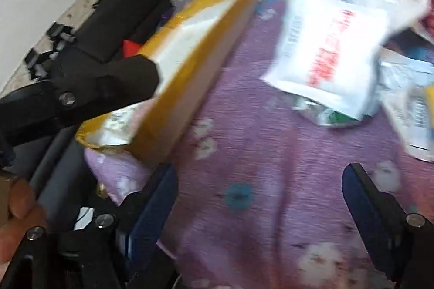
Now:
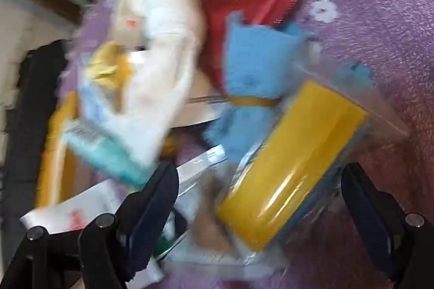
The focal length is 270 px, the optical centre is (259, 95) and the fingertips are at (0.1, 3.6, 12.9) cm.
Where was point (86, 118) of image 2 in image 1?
out of view
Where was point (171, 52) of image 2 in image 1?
out of view
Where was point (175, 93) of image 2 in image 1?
[421, 6]
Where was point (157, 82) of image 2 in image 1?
out of view
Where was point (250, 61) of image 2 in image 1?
out of view
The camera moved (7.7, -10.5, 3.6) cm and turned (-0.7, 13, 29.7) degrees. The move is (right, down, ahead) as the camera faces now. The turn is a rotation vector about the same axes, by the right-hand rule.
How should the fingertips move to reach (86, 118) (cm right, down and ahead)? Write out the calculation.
In image 1: out of view, so can't triangulate
Estimated depth ≈ 15.6 cm
Right of the camera ≈ -11.8 cm
Down from the camera ≈ 1.6 cm
From the fingertips = (right, down, depth) − fingertips = (-11.8, 1.6, 15.6) − (0.1, 3.6, 12.9) = (-11.9, -2.0, 2.7) cm
Between the fingers? no
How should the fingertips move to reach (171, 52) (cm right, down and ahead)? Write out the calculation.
In image 1: out of view, so can't triangulate
Estimated depth ≈ 15.0 cm
Right of the camera ≈ -5.2 cm
Down from the camera ≈ -2.5 cm
From the fingertips = (right, down, depth) − fingertips = (-5.2, -2.5, 15.0) − (0.1, 3.6, 12.9) = (-5.3, -6.1, 2.1) cm
Between the fingers? no
